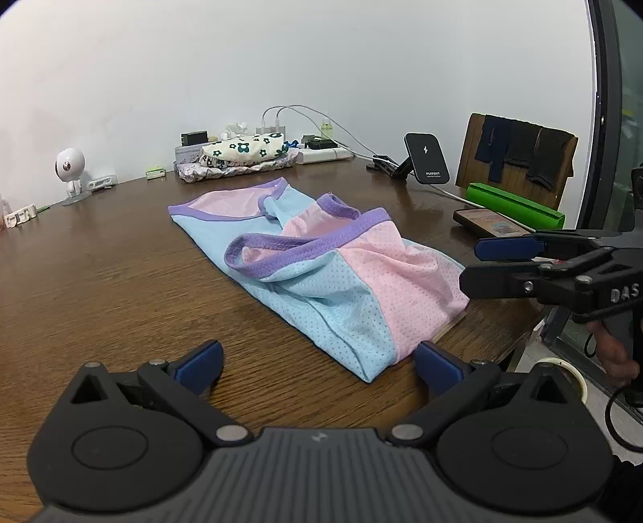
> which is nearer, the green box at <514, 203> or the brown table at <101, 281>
The brown table.
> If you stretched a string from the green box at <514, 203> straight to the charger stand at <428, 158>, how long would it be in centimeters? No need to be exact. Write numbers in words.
Fifteen centimetres.
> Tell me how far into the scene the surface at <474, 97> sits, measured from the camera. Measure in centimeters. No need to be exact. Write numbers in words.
Ninety-six centimetres.
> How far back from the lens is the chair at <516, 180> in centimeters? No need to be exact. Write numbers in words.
Seventy-one centimetres.
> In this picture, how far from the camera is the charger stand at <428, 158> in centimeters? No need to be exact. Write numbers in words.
Forty-two centimetres.
